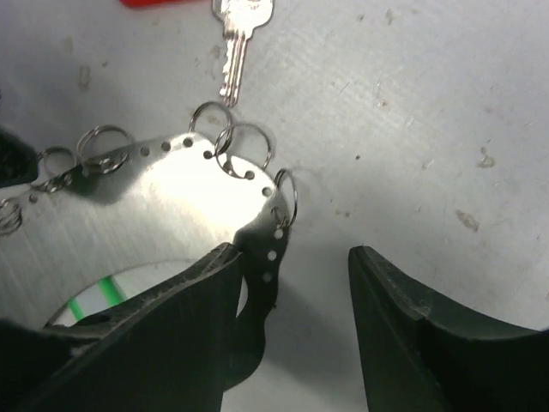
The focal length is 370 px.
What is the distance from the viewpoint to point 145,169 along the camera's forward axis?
0.552 feet

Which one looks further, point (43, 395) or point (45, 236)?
point (45, 236)

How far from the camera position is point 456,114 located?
0.447 ft

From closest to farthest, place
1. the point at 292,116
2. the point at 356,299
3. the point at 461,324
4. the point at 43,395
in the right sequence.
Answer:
the point at 43,395 < the point at 461,324 < the point at 356,299 < the point at 292,116

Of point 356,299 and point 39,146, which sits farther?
point 39,146

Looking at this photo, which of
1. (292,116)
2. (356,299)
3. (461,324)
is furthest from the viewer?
(292,116)

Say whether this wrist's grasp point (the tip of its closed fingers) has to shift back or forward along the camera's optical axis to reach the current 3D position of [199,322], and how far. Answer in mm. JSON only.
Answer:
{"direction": "back", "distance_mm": 57}

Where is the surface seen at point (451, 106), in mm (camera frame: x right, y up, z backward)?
(67, 38, -137)

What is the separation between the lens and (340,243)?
15.1 centimetres

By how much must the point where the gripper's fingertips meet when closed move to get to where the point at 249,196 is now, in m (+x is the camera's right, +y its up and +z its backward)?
(-0.018, 0.022, -0.009)

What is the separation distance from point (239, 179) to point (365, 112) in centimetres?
5.8

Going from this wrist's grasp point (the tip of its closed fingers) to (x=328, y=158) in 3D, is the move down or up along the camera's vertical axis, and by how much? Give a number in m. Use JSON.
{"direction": "up", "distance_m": 0.037}

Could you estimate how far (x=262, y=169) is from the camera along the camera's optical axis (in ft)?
0.51

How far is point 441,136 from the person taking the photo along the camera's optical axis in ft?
0.45

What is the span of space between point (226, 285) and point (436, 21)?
0.12 m

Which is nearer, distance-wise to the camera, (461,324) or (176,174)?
(461,324)

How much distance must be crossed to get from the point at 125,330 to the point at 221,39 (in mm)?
128

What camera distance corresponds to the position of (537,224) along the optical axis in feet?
0.43

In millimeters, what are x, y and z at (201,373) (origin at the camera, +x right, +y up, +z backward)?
(-18, -42, -94)

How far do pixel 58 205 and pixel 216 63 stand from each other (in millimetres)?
99

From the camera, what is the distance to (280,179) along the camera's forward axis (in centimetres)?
15.4

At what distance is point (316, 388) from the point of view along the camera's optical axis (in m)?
0.16

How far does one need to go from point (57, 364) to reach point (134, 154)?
0.14 m

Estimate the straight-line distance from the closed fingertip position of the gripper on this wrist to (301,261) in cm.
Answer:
0.9

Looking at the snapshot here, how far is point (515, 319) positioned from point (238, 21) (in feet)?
0.53

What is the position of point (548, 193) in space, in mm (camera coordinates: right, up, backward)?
(102, 5, -131)

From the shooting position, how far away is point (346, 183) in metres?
0.15
